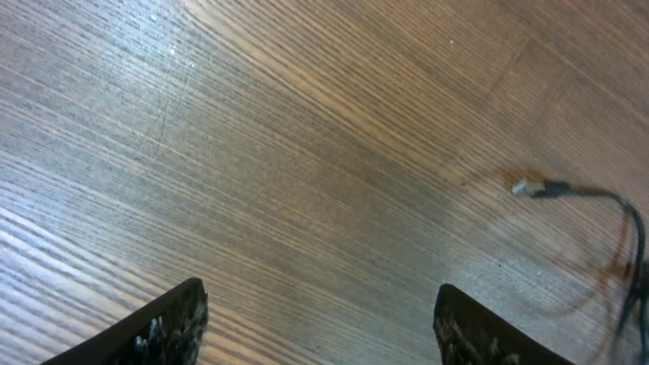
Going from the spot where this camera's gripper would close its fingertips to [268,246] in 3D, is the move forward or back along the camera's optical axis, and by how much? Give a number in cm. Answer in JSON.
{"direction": "forward", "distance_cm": 8.5}

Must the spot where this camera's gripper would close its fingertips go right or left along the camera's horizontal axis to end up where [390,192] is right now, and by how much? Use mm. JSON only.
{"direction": "right", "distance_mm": 38}

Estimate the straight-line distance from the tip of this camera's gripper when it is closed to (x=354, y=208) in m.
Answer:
0.09

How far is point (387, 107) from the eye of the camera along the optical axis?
17.8 cm

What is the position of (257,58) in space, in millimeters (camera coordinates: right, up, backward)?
(-34, 63, -164)

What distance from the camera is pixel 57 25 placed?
0.486ft

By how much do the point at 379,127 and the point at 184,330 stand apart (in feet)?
0.44

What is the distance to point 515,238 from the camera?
204 mm

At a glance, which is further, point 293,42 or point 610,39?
point 610,39

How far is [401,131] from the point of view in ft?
0.60

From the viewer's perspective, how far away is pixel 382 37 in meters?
0.17

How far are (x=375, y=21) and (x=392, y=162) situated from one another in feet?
0.24

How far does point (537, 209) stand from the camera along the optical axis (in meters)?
0.20

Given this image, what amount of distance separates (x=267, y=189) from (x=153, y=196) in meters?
0.06

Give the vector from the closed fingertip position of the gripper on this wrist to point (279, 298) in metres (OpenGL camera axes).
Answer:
(-0.025, -0.031, -0.091)

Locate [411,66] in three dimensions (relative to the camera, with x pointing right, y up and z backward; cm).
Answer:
(4.6, 6.3, -17.7)

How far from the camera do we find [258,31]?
0.532 feet

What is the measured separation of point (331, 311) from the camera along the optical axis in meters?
0.19

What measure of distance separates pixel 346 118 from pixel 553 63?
128mm

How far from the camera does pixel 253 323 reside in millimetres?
186

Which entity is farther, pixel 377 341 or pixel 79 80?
pixel 377 341

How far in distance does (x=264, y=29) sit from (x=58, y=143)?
113 mm

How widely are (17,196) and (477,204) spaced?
0.24 meters

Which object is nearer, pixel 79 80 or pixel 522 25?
pixel 79 80

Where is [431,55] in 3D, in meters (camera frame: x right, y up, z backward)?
(0.058, 0.070, -0.178)
